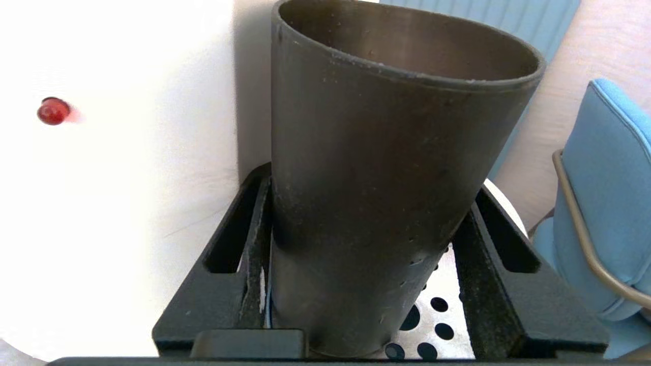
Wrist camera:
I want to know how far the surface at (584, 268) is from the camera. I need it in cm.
Approx. 60.0 cm.

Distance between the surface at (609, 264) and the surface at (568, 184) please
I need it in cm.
Approx. 28.5 cm.

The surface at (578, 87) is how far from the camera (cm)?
Approx. 91.0 cm.

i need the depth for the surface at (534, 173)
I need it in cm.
Approx. 107.7 cm.

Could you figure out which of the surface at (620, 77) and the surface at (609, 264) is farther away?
The surface at (620, 77).

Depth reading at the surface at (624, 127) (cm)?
Approx. 55.6 cm.

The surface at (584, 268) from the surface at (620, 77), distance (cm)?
Approx. 59.0 cm.

